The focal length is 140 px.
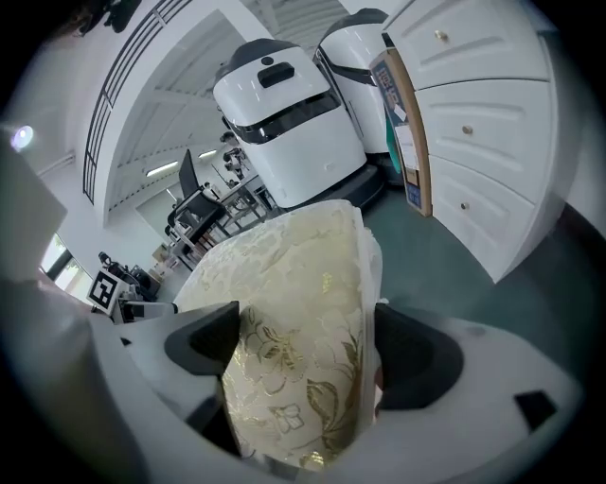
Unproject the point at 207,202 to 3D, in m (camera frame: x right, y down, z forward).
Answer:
(-0.759, -0.272, 0.975)

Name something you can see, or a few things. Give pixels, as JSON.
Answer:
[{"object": "cushion", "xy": [298, 365]}]

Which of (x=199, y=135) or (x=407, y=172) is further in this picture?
(x=199, y=135)

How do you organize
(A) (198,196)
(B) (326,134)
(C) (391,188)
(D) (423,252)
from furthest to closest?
(A) (198,196) → (C) (391,188) → (B) (326,134) → (D) (423,252)

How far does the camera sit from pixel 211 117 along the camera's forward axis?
3.047 meters

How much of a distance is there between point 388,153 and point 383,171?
0.112m

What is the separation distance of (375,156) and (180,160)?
244.32 inches

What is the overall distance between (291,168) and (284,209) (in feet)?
0.827

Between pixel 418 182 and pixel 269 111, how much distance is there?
0.717 meters

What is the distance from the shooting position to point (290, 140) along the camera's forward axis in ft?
1.855

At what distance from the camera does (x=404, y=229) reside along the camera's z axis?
1.871ft

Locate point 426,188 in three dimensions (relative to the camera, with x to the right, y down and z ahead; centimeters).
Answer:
(50.6, -20.5, 47.4)

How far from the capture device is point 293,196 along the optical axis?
2.340 ft

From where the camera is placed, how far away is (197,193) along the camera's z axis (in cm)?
86.7

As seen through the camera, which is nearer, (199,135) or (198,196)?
(198,196)

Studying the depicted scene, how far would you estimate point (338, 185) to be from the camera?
2.392ft

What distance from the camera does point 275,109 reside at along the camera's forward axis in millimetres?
488

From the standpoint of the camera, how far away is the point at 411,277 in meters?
0.424
